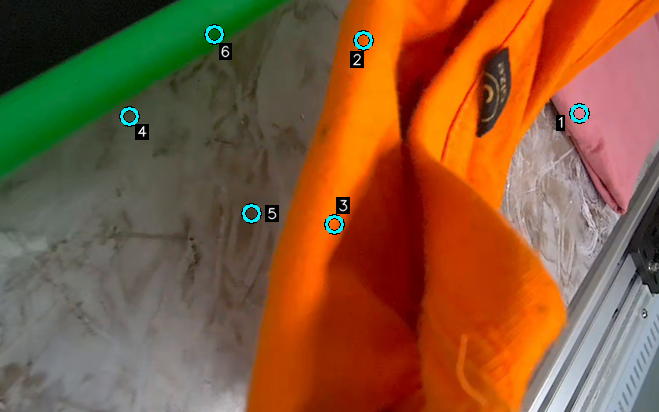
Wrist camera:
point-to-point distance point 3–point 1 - 354 mm
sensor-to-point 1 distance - 353 mm
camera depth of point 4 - 223 mm
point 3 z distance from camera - 96 mm
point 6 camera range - 148 mm
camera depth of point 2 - 103 mm
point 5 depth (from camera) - 245 mm
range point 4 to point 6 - 95 mm
